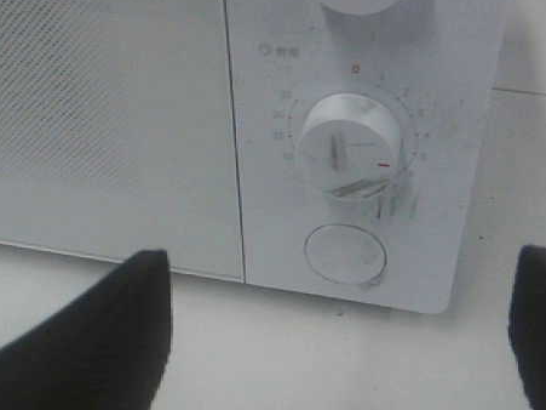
need width of the round button located at (345, 256)
I need it in m. Answer in a sentence.
Answer: A grasp on the round button located at (345, 256) requires a jaw opening of about 0.035 m.
